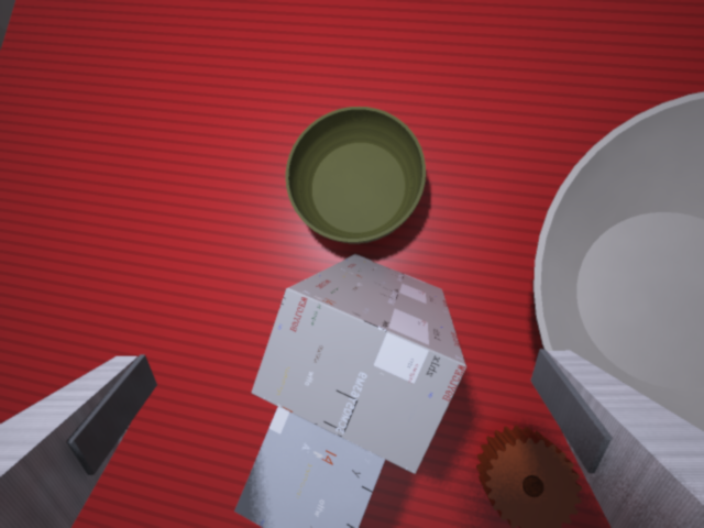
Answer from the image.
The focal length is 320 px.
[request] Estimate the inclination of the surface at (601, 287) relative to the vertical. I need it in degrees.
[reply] 90
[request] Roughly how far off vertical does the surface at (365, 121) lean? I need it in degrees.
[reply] 14
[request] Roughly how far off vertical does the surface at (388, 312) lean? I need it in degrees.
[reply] 15
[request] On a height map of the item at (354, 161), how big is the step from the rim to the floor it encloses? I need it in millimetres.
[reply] 29
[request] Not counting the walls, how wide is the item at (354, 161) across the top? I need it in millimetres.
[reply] 95
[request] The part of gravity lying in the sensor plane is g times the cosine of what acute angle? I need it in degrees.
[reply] 81
